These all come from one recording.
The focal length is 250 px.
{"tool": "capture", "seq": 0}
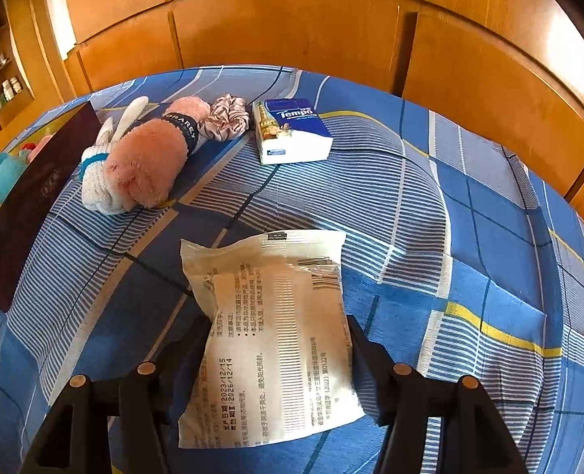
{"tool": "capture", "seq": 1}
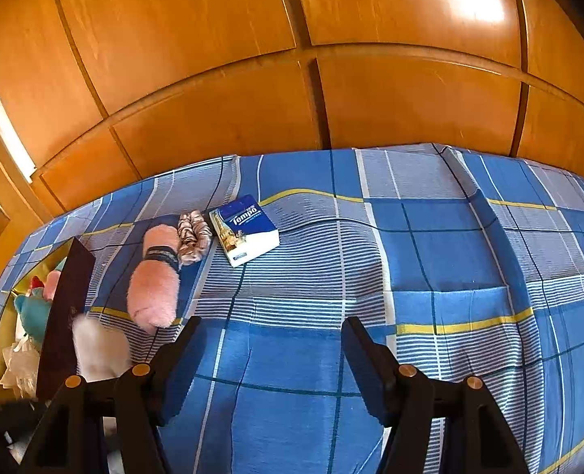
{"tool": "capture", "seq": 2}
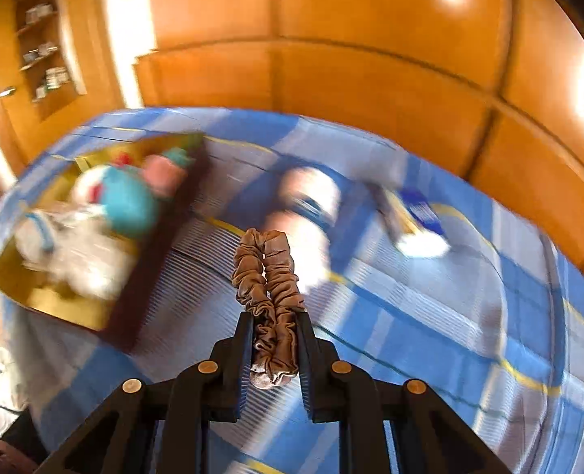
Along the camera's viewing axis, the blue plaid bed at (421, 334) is 17.8 cm out.
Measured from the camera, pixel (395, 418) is 6.0 cm away.
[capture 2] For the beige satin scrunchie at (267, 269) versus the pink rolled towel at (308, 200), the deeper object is the pink rolled towel.
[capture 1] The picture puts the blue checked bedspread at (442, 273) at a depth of 19.3 cm.
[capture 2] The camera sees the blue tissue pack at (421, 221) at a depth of 22.6 cm.
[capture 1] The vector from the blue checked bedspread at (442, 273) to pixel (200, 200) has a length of 30.9 cm.
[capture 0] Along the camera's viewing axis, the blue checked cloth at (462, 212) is 17.0 cm out.
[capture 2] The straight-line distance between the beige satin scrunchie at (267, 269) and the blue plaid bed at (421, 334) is 14.7 cm.
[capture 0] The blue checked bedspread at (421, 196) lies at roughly 15.8 cm from the camera.
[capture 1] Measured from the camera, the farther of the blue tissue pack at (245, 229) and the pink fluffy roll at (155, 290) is the blue tissue pack.
